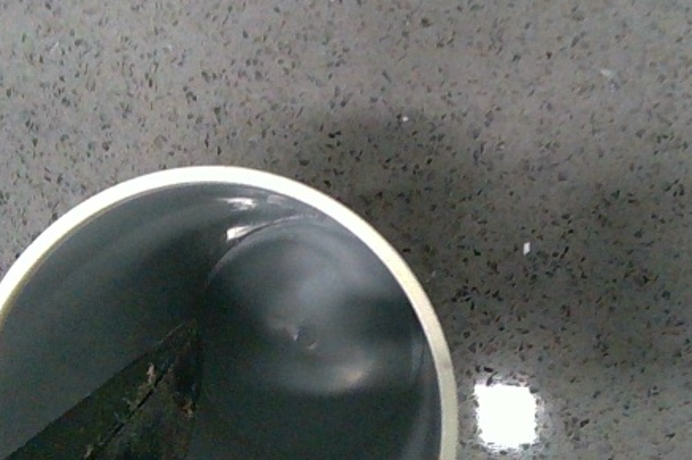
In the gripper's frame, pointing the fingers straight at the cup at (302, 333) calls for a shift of 1.5 inches to the left and 2.4 inches down.
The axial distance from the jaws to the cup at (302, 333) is 2.7 inches.
